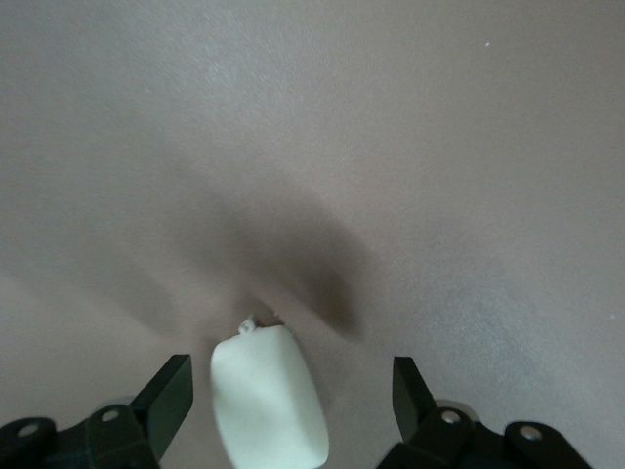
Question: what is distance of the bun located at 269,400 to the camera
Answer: Roughly 14.6 centimetres.

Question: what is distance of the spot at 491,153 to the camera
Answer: Roughly 16.1 centimetres.

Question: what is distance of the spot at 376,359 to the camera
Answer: Roughly 17.5 centimetres.

